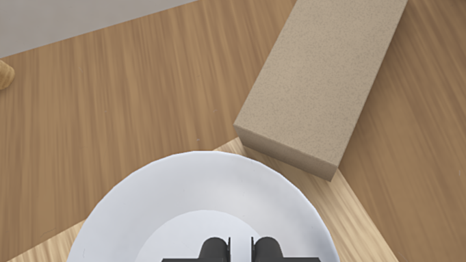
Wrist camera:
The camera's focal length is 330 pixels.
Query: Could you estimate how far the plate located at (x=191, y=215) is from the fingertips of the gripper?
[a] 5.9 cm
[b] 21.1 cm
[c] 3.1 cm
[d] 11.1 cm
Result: d
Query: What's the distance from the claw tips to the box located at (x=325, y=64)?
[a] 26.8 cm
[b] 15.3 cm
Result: b
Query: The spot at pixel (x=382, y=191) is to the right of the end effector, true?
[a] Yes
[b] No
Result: a
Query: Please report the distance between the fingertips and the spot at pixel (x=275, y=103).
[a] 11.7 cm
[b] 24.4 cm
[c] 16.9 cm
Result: a
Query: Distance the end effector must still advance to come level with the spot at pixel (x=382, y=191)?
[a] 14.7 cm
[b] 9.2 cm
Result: b
